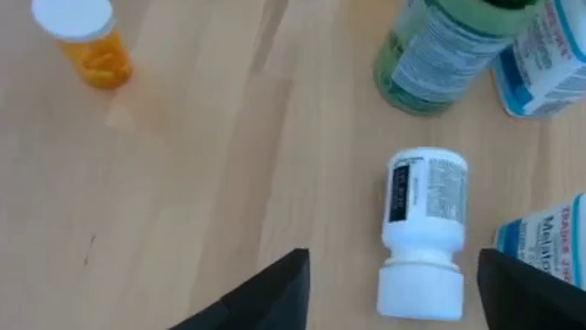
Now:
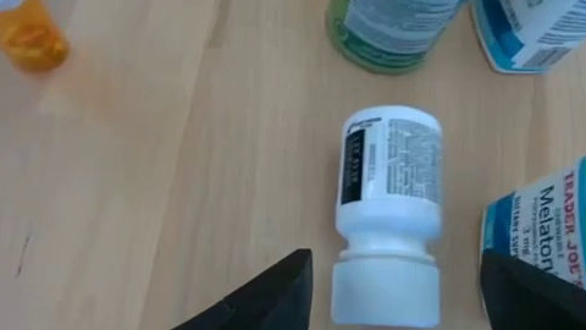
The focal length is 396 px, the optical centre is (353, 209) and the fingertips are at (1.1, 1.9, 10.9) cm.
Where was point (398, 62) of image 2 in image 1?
[432, 108]
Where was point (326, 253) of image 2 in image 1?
[373, 260]
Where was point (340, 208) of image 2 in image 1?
[387, 225]
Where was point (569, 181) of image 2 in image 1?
[565, 213]
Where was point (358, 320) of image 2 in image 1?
[399, 313]
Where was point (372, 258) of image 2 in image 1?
[411, 265]
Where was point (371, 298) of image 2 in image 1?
[410, 296]
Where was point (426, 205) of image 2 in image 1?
[455, 226]
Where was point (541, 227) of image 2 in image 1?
[542, 248]
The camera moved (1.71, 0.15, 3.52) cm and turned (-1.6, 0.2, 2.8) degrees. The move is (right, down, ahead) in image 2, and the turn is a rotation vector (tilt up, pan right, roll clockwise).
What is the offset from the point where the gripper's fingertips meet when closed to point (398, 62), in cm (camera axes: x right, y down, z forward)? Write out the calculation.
Match in image 1: (432, 108)
Lens distortion: small
With the camera's turn undone = (432, 108) rotated by (1.6, -0.2, -2.8) degrees = (426, 92)
Disparity in y = 92 - 62 = 30 px
Pixels from centre = 92 - 209 = -117 px
Depth = (focal length * move down - pixels from centre * move ahead) / disparity = (396 * 0.15 - (-117) * 3.52) / 30 = (59.4 - (-411.84)) / 30 = 471.24 / 30 = 15.7 cm
Right of the camera = (x - centre x) * depth / focal length = (398 - 353) * 15.7 / 396 = 1.8 cm
Down from the camera = (y - centre y) * depth / focal length = (62 - 209) * 15.7 / 396 = -5.8 cm
Offset = (right, down, depth) - fingertips = (1.8, -5.8, 15.7) - (1.1, 1.9, 10.9) = (0.7, -7.7, 4.8) cm
Between the fingers? no
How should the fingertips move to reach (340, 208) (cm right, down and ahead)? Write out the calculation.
Match in image 1: (387, 225)
Lens distortion: small
With the camera's turn undone = (387, 225) rotated by (1.6, -0.2, -2.8) degrees = (386, 212)
Disparity in x = 386 - 340 = 46 px
Pixels from centre = 386 - 353 = 33 px
Depth = (focal length * move right - pixels from centre * move ahead) / disparity = (396 * 1.71 - 33 * 3.52) / 46 = (677.16 - 116.16) / 46 = 561 / 46 = 12.2 cm
Right of the camera = (x - centre x) * depth / focal length = (340 - 353) * 12.2 / 396 = -0.4 cm
Down from the camera = (y - centre y) * depth / focal length = (208 - 209) * 12.2 / 396 = 0.0 cm
Offset = (right, down, depth) - fingertips = (-0.4, 0.0, 12.2) - (1.1, 1.9, 10.9) = (-1.5, -1.9, 1.3) cm
Between the fingers? no
